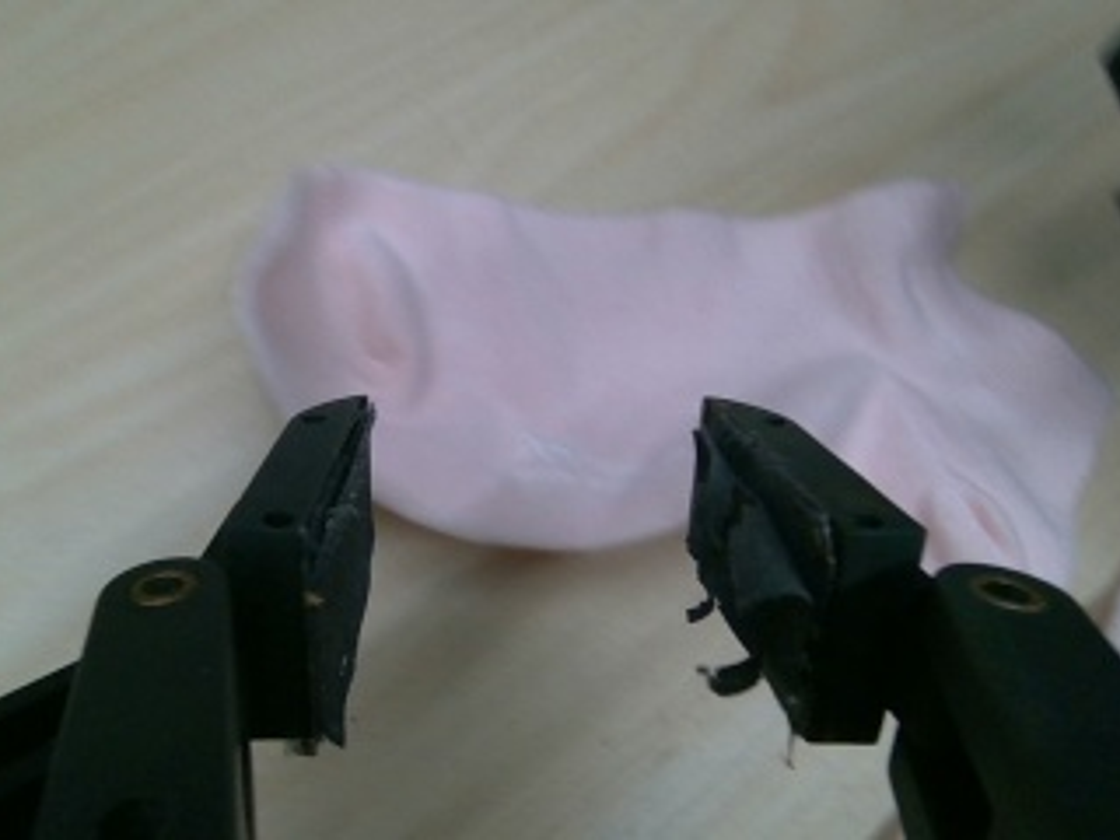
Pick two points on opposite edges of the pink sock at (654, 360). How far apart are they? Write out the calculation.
True size ≈ 18.6 cm
Opposite edges: (250, 336), (1099, 388)
Apparent size = sqrt((1099 - 250)^2 + (388 - 336)^2) = 851 px
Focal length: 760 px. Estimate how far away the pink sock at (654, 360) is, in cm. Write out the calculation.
Depth = focal length * true size / apparent size = 760 * 18.6 / 851 = 16.6 cm
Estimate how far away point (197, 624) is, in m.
0.063
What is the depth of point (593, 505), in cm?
14.9
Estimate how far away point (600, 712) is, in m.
0.135
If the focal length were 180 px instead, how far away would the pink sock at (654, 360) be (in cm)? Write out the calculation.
Depth = focal length * true size / apparent size = 180 * 18.6 / 851 = 3.9 cm
